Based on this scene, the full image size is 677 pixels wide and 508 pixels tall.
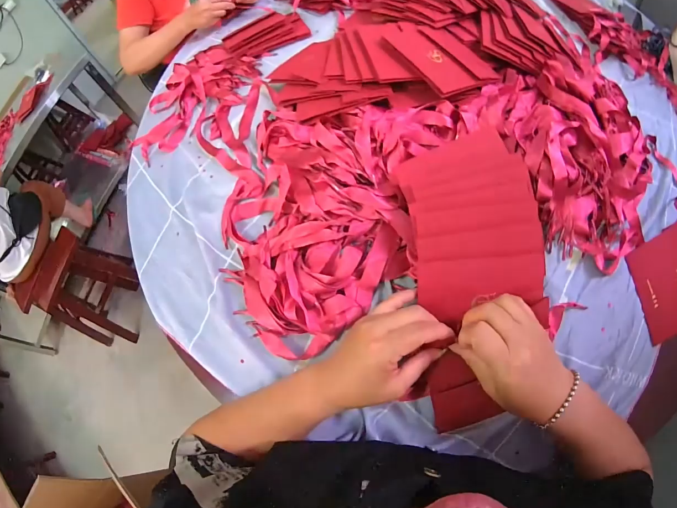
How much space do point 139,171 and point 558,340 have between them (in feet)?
2.441

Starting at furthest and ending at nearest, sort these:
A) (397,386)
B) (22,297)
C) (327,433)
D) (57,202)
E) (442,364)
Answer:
(57,202) > (22,297) > (327,433) > (442,364) > (397,386)

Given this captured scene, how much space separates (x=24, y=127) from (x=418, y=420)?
1924 mm

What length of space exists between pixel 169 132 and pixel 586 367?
2.577ft

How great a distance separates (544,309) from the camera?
29.4cm

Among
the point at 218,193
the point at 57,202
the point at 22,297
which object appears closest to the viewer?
the point at 218,193

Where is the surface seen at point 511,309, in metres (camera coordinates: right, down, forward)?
(0.150, 0.050, 0.268)

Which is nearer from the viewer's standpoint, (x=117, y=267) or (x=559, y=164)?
(x=559, y=164)

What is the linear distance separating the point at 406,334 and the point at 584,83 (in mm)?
429

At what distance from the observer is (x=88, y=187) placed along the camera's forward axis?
165.2cm

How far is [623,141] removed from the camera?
0.346 metres

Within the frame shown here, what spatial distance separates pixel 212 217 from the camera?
1.563 ft

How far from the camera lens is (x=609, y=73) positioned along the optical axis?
1.446ft

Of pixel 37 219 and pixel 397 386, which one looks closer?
pixel 397 386

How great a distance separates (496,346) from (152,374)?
1.545m

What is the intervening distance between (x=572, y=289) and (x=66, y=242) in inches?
62.62

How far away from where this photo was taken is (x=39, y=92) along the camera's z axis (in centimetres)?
109.1

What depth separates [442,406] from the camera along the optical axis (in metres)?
0.333

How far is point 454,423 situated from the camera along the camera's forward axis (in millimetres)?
338

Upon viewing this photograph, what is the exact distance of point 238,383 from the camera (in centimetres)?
40.2

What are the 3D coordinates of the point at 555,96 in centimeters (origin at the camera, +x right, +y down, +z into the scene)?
(30.8, -21.3, 36.8)

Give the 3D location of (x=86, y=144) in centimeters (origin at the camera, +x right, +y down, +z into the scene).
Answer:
(-166.2, -68.9, 169.9)
